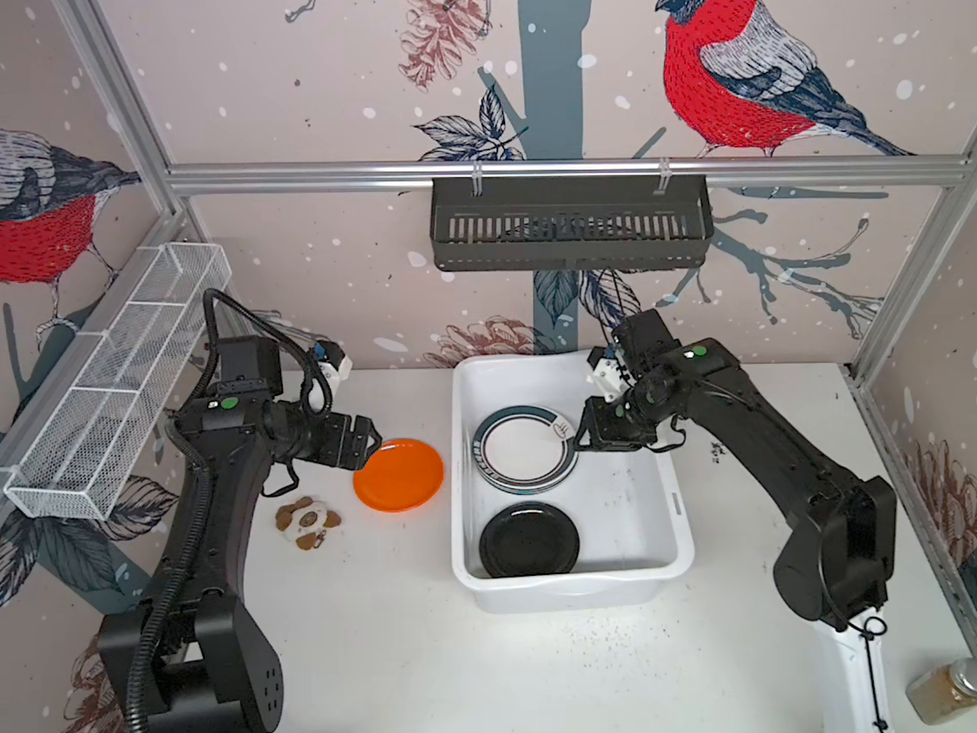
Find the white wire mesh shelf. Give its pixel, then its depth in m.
(173, 287), 0.926 m
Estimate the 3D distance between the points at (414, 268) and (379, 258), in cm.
6.1
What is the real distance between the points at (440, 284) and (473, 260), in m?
0.22
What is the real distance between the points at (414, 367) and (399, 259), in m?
0.25
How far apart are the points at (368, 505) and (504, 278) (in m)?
0.46
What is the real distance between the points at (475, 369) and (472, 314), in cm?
17.9
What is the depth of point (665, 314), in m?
1.19
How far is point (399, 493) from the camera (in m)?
1.04
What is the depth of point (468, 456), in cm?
105.6
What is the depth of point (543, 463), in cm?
106.1
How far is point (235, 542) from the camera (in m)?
0.51
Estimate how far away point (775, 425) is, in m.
0.62
